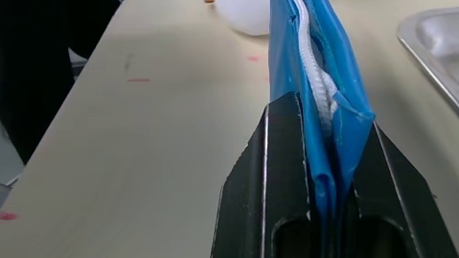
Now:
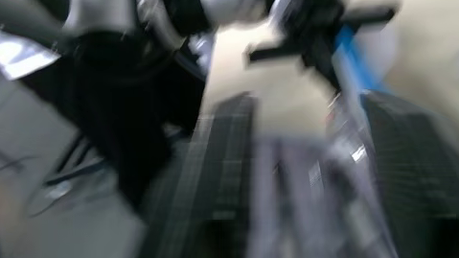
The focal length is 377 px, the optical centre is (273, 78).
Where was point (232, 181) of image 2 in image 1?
on the gripper
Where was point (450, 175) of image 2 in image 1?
on the gripper
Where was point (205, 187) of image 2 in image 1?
on the gripper
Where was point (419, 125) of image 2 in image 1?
on the gripper
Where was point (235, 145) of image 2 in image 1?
on the gripper
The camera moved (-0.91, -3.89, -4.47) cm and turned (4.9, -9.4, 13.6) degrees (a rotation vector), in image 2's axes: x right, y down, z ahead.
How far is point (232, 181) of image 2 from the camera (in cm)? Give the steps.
In image 1: it moves with the camera, so can't triangulate
Estimated depth ≈ 6.2 cm
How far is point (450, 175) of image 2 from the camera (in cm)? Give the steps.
In image 1: it moves with the camera, so can't triangulate
Estimated depth ≈ 6.3 cm
